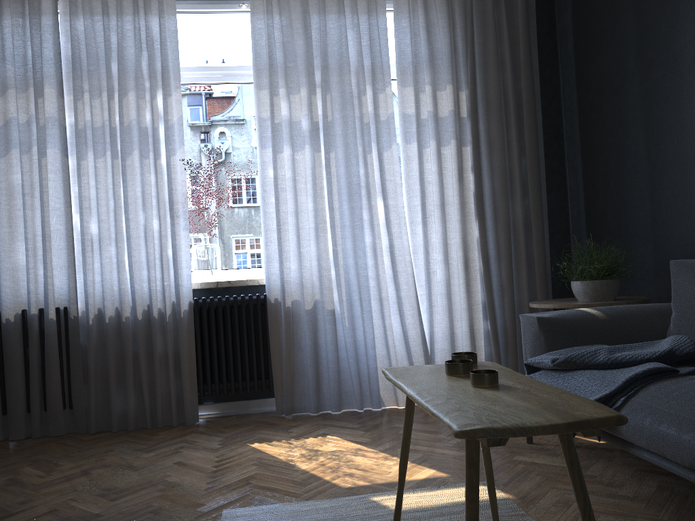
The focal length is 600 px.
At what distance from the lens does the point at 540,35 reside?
160 inches

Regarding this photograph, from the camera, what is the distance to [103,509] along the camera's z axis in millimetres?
2261

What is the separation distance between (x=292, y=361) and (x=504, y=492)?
1736mm

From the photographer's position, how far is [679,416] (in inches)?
67.3

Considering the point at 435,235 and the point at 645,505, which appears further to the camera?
the point at 435,235

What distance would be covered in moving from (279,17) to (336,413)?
2.43 metres

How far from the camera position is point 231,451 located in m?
2.93

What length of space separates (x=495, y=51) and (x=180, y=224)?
224cm

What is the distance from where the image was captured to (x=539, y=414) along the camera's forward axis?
1078mm

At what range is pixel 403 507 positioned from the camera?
2.08 m

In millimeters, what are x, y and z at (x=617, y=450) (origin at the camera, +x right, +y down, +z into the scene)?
(1153, 770, 2565)

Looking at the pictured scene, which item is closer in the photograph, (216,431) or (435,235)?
(216,431)

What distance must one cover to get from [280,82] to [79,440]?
2379 mm

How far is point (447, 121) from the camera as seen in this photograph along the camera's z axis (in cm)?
377

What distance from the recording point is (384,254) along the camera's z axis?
12.2 ft

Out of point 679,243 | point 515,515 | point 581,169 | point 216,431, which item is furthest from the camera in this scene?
point 581,169

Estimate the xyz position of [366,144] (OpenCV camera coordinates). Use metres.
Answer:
(0.12, -0.76, 3.66)

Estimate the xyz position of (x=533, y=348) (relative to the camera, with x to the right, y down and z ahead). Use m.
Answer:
(0.82, 0.35, 2.67)

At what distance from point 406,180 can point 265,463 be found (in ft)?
6.31

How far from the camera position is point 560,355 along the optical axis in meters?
2.47

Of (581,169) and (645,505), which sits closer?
(645,505)

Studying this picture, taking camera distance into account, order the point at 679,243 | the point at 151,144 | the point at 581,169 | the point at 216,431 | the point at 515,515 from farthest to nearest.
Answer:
the point at 581,169, the point at 151,144, the point at 216,431, the point at 679,243, the point at 515,515

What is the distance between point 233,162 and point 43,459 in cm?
209
